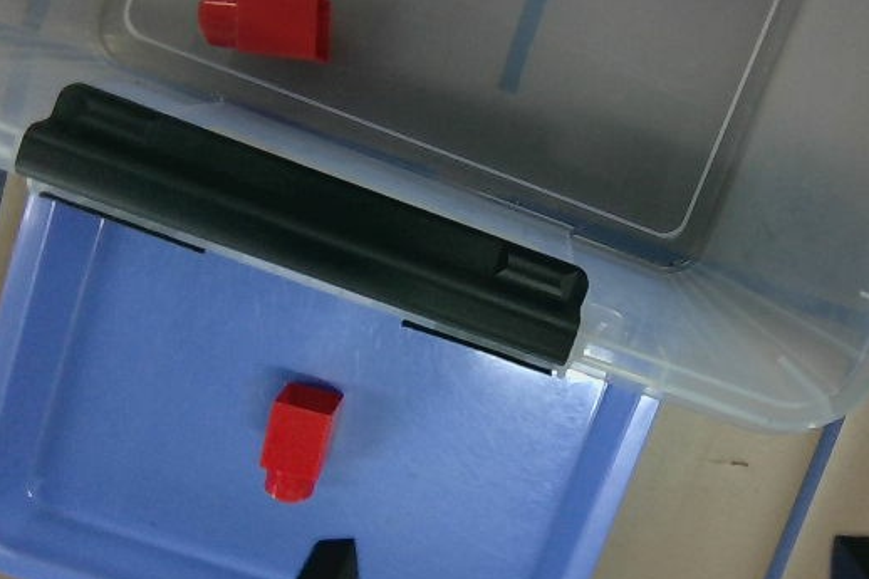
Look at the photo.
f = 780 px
In the camera picture, the vertical way to aim at the red block @ (x=262, y=20) is up.
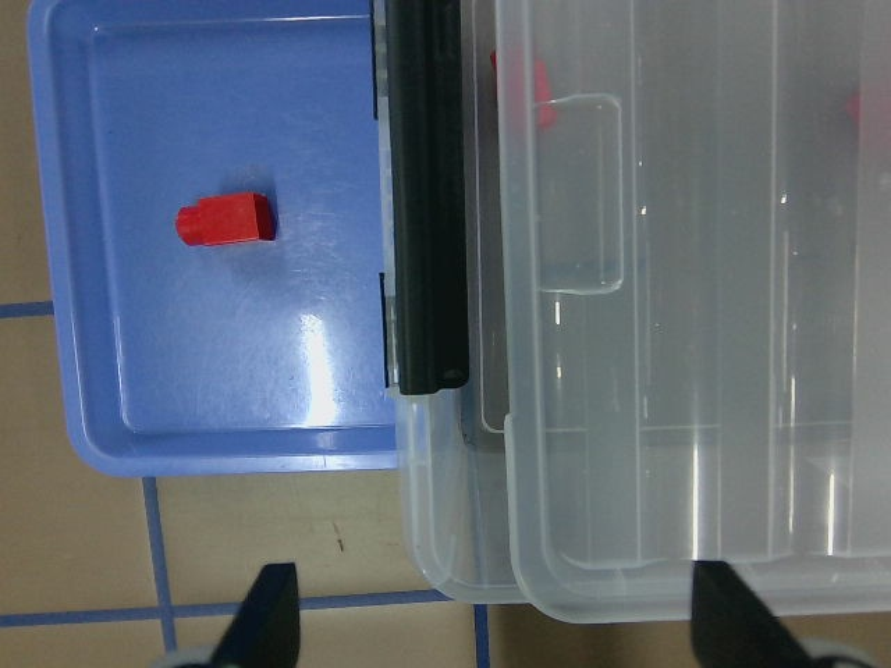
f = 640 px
In the camera picture, the vertical way to aim at the red block @ (x=227, y=219) is up.
